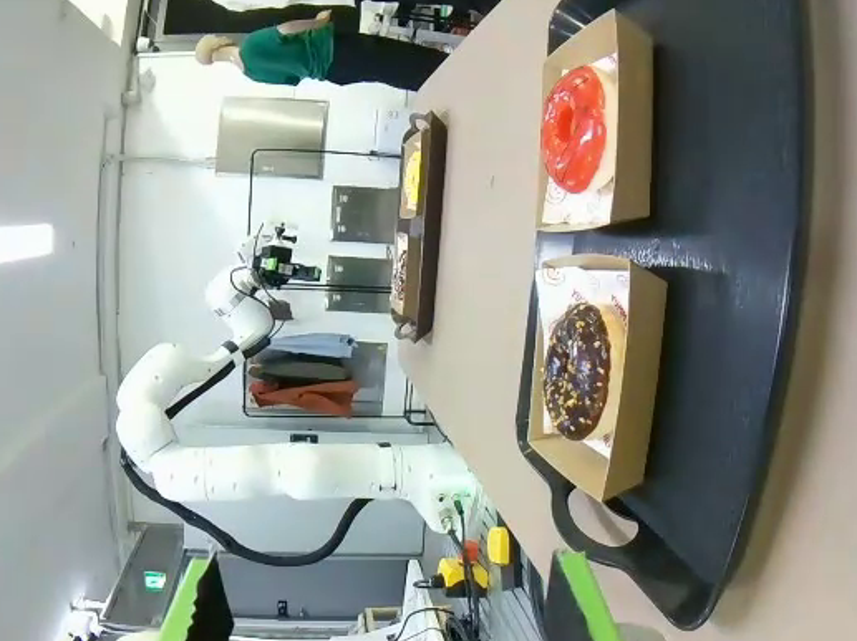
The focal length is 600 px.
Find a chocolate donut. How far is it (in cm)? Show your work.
Position in the image: (579, 371)
Edge pixels: (573, 440), (590, 305)
Span in the image = sqrt((590 - 573)^2 + (440 - 305)^2) = 136 px
True span: about 8.7 cm
Depth = focal length * true span / span in the image = 600 * 8.7 / 136 = 38.4 cm
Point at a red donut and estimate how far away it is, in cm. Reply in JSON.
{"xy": [576, 128], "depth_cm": 36.5}
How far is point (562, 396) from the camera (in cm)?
38.7
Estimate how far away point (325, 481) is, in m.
1.129
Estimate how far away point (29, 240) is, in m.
2.789
